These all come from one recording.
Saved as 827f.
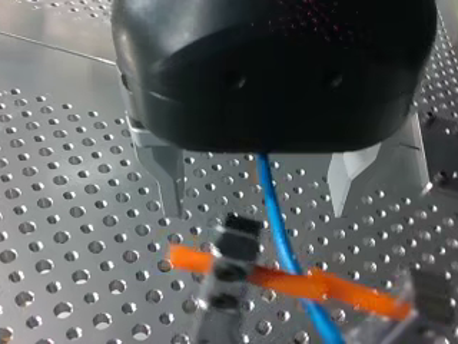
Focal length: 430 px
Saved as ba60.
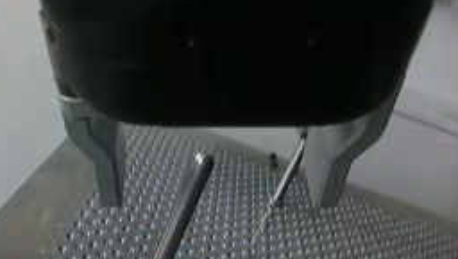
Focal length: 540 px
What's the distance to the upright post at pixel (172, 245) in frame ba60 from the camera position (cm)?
29.8 centimetres.
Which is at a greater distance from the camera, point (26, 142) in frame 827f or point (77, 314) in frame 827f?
Point (26, 142) in frame 827f lies farther out.
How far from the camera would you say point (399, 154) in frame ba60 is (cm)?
The depth is 125.7 centimetres.
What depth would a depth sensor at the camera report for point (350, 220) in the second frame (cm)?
I'd estimate 67.4 centimetres.
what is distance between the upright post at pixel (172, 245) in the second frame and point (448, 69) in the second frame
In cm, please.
I get 127.1 centimetres.
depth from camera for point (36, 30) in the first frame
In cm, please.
Approximately 39.1 centimetres.
